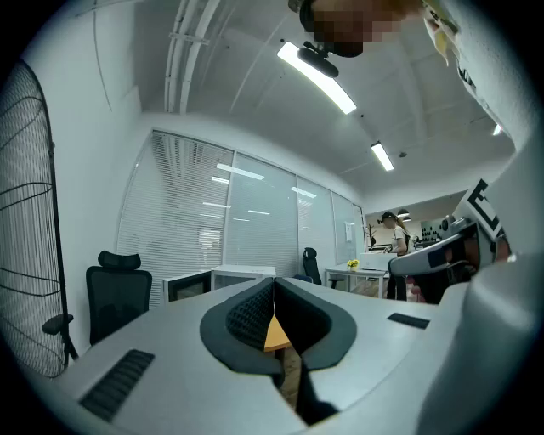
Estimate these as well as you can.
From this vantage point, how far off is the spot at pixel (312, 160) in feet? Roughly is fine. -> 9
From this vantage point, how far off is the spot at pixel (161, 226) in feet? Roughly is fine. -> 4
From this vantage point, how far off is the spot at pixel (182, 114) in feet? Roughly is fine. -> 4
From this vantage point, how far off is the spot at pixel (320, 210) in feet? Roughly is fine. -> 8
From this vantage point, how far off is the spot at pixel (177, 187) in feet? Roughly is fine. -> 4
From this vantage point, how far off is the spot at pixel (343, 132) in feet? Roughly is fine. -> 8
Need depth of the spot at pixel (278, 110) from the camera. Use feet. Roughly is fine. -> 7
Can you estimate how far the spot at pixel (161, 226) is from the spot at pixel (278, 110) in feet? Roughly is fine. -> 9
